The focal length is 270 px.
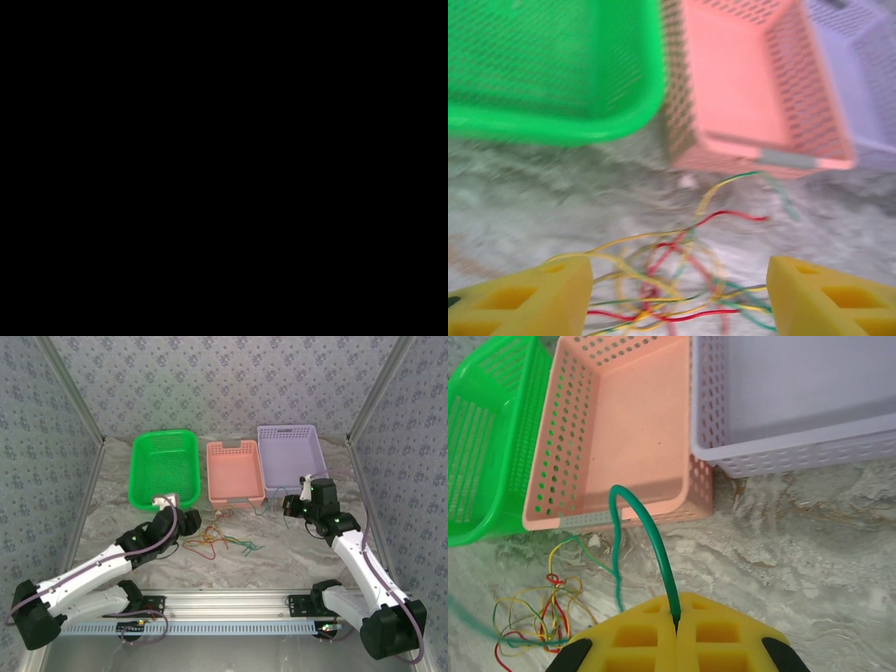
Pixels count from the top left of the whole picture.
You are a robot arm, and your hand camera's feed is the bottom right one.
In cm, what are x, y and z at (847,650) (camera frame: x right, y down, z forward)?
(13.2, 11.1, 20.6)

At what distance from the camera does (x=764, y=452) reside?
0.198m

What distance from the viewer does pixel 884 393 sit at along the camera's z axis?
24.2 cm

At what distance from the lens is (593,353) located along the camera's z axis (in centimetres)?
41.4

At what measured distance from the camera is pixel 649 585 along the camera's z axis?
0.303 m

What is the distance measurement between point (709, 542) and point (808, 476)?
115 millimetres

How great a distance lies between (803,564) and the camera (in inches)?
9.31

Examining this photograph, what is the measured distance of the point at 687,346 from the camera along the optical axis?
0.261m

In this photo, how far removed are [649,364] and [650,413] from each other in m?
0.089

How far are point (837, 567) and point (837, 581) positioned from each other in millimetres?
11

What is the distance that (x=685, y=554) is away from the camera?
29.3cm

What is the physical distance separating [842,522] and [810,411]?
11.4cm

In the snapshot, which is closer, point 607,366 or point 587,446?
point 587,446

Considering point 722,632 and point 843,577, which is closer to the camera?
point 722,632

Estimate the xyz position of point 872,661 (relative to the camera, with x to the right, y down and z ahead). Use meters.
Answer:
(0.145, 0.114, 0.197)

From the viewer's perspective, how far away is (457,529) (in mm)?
477

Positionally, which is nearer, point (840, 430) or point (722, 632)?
point (722, 632)
